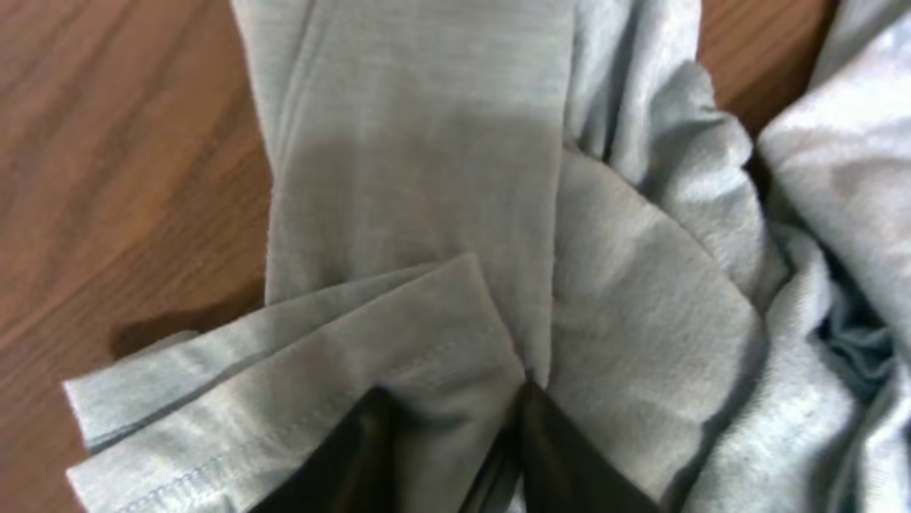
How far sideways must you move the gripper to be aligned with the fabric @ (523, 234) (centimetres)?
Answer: 1.6 cm right
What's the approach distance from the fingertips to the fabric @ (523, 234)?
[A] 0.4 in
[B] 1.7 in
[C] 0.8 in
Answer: C
